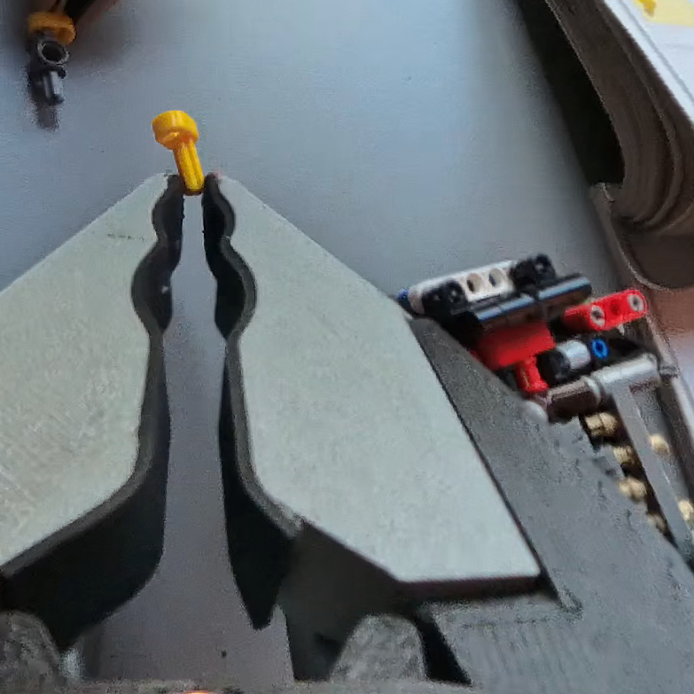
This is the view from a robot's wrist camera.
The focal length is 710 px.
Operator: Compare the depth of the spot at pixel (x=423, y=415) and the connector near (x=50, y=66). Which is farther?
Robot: The connector near (x=50, y=66)
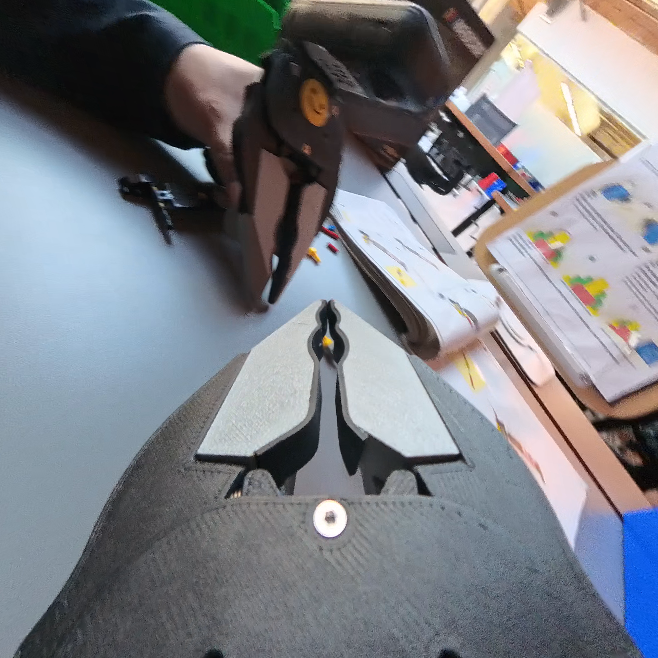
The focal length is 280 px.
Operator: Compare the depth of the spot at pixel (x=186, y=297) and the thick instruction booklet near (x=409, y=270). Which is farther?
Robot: The thick instruction booklet near (x=409, y=270)
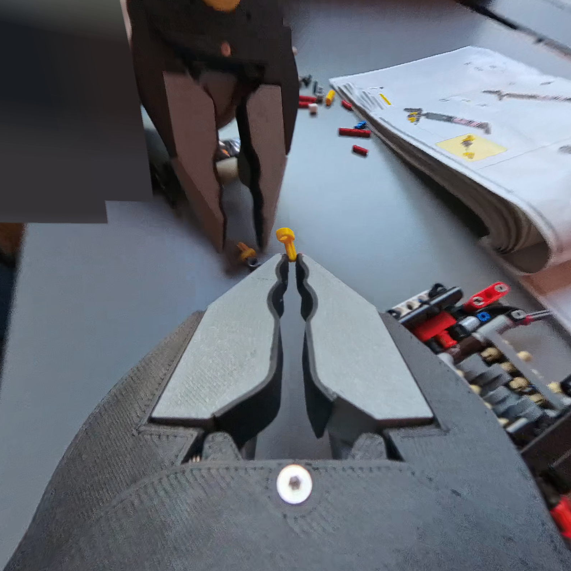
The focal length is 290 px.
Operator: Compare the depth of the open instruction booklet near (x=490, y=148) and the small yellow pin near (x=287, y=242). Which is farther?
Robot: The open instruction booklet
